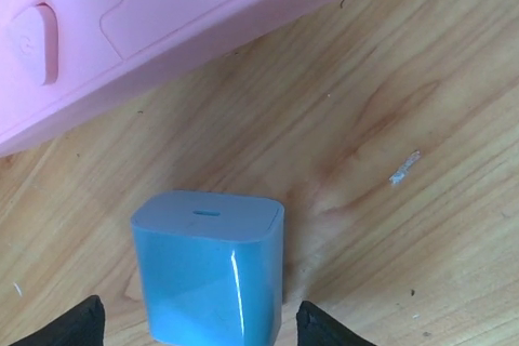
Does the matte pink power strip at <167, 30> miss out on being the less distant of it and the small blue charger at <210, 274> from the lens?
No.
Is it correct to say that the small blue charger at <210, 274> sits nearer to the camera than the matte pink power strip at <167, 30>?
No.
